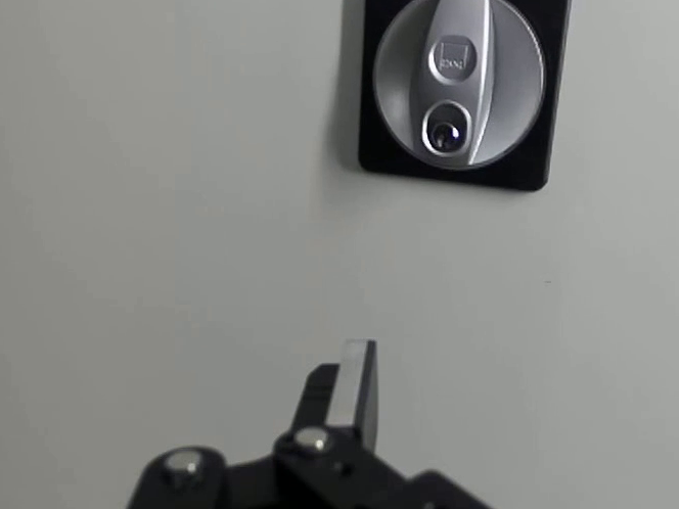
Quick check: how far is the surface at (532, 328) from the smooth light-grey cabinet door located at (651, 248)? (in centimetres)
6.8 centimetres
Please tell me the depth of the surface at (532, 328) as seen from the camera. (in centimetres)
33.1 centimetres
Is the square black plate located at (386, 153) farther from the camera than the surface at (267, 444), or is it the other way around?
The surface at (267, 444)
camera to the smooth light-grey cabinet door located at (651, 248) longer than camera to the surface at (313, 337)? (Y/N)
N
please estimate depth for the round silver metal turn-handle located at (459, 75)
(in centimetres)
30.5 centimetres
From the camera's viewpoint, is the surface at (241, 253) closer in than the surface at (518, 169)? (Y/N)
N
